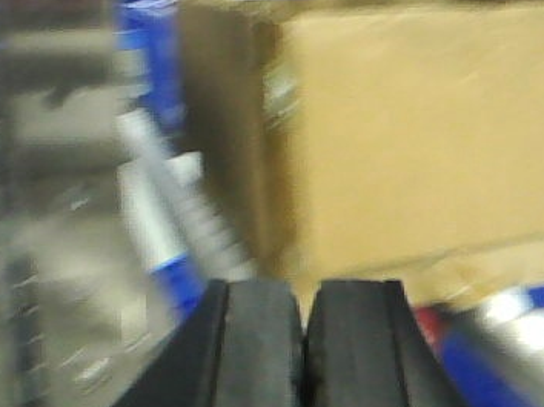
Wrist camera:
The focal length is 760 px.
<question>depth of the spot at pixel <281, 77>
(A) 43 cm
(B) 29 cm</question>
<answer>(A) 43 cm</answer>
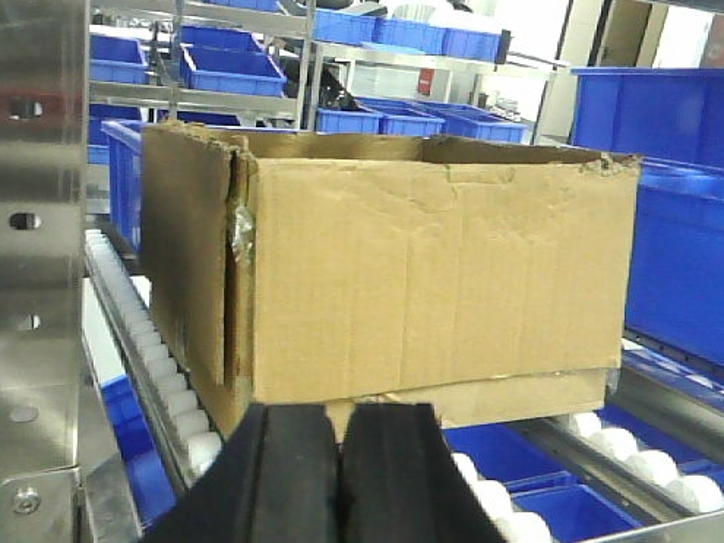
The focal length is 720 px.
<question>depth of the spot at pixel <402, 463>
(A) 5 cm
(B) 9 cm</question>
<answer>(B) 9 cm</answer>
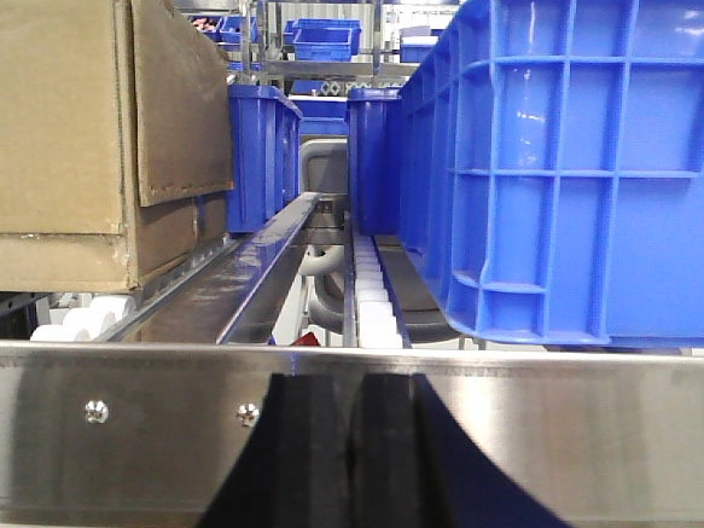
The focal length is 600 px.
<question>depth of the spot at pixel <384, 321>
(A) 36 cm
(B) 18 cm</question>
<answer>(A) 36 cm</answer>
